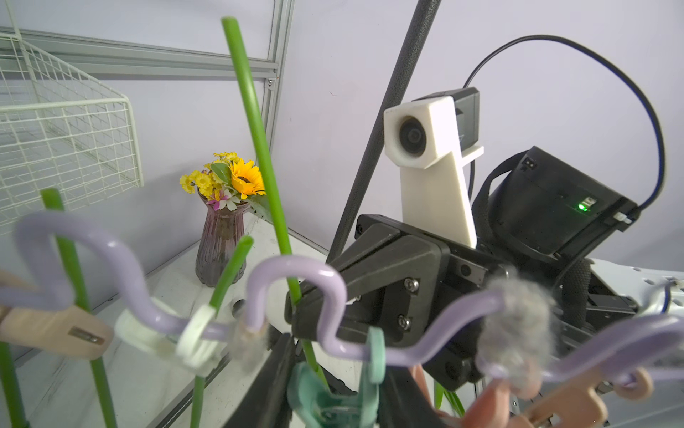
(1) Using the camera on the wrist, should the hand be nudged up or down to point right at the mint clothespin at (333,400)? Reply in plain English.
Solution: Go down.
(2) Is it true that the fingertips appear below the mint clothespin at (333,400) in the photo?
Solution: No.
